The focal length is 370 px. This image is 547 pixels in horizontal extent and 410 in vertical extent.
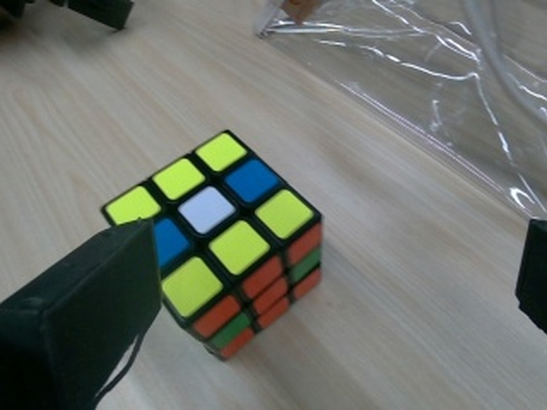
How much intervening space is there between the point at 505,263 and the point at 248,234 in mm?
124

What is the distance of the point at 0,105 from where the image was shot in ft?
0.870

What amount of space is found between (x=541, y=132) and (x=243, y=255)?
19.2cm

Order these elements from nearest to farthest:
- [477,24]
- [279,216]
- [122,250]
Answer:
[122,250]
[279,216]
[477,24]

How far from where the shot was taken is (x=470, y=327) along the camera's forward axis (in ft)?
0.494

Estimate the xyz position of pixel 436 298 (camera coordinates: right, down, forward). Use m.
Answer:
(0.073, 0.041, 0.159)

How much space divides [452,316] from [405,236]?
0.042 m

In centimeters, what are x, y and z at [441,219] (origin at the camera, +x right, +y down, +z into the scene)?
(8.4, 0.7, 17.9)

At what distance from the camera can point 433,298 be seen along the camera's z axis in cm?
15.9

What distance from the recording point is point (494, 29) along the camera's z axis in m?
0.257

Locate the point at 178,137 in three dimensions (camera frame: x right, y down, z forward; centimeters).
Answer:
(-5.7, -4.1, 23.1)

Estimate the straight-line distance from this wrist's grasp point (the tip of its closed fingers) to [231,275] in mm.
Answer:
35

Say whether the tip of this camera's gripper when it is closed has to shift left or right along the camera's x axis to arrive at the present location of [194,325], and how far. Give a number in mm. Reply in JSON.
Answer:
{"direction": "left", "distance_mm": 42}

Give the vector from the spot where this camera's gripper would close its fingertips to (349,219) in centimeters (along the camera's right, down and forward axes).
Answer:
(2.0, 0.1, 7.5)

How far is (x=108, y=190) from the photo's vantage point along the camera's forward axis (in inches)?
8.42

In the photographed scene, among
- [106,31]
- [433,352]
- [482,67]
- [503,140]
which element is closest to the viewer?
[433,352]

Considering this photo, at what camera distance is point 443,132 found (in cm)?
20.9

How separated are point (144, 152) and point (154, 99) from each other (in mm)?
46

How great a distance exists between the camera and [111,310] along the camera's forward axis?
6.9 centimetres

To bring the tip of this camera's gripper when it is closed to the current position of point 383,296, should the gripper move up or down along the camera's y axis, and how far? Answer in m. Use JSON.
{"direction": "down", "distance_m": 0.035}

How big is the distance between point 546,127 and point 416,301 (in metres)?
0.136

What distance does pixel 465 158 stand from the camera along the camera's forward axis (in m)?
0.197

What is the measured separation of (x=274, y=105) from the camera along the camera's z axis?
0.779 ft

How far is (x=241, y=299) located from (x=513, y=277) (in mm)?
125

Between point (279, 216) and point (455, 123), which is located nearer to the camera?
point (279, 216)

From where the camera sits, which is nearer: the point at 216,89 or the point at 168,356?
the point at 168,356

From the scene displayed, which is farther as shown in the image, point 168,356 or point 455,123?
point 455,123
